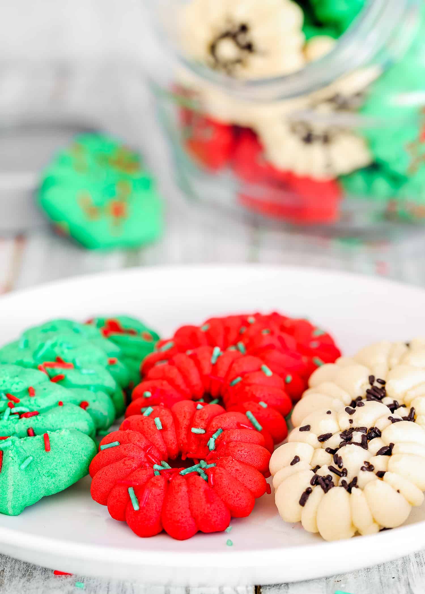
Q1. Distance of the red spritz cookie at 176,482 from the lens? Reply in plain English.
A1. Measured from the camera, the red spritz cookie at 176,482 is 23.6cm away.

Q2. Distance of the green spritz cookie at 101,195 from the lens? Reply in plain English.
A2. Measured from the camera, the green spritz cookie at 101,195 is 39.0cm away.

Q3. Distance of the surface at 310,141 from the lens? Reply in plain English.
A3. Measured from the camera, the surface at 310,141 is 35.0cm away.

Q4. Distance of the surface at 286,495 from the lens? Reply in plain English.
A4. Measured from the camera, the surface at 286,495 is 23.5cm away.

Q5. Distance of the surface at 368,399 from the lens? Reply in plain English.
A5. Measured from the camera, the surface at 368,399 is 25.0cm away.

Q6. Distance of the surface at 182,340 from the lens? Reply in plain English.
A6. Measured from the camera, the surface at 182,340 is 27.7cm away.

